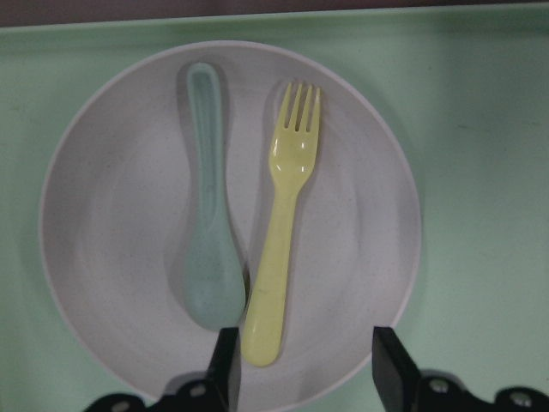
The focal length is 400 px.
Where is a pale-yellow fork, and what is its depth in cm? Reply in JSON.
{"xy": [279, 257], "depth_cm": 21.8}
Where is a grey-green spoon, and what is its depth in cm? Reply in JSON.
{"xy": [206, 249], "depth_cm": 21.7}
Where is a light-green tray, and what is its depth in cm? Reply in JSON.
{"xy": [480, 171], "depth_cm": 22.7}
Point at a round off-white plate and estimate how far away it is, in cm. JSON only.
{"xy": [111, 215], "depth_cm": 22.4}
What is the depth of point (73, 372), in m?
0.239
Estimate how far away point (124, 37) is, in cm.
21.6
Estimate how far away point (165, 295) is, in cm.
22.9
